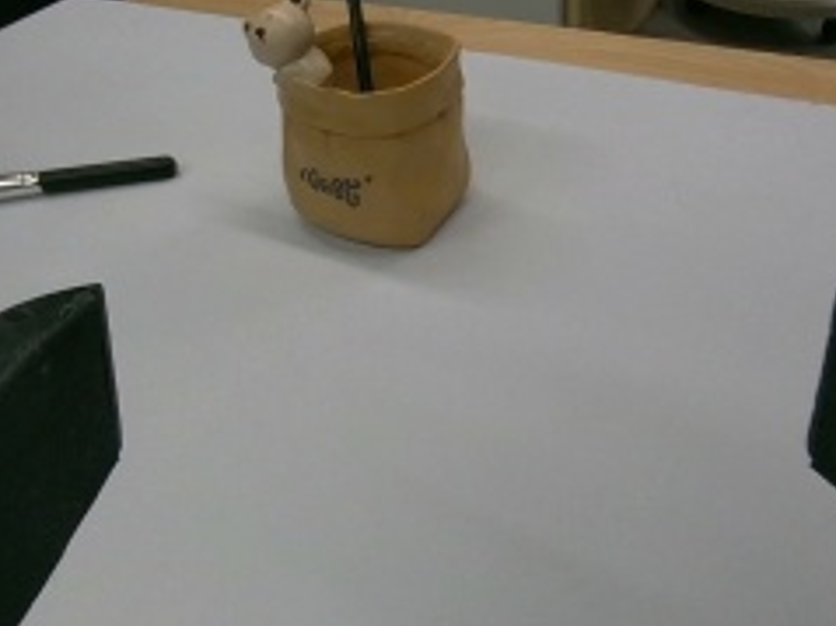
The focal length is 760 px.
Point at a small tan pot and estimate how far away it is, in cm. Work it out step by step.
Pixel: (376, 169)
Edge pixels: (286, 143), (460, 130)
Apparent span = √((460 - 286)² + (143 - 130)²) = 174 px
True span ≈ 7.4 cm
Depth = focal length × true span / apparent span = 760 × 7.4 / 174 = 32.3 cm
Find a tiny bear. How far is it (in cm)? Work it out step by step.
Pixel: (278, 29)
Edge pixels: (274, 5), (296, 78)
Apparent span = √((296 - 274)² + (78 - 5)²) = 76 px
True span ≈ 2.9 cm
Depth = focal length × true span / apparent span = 760 × 2.9 / 76 = 29.0 cm
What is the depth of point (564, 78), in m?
0.439
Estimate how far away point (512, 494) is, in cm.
23.3
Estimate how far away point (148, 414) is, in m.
0.278
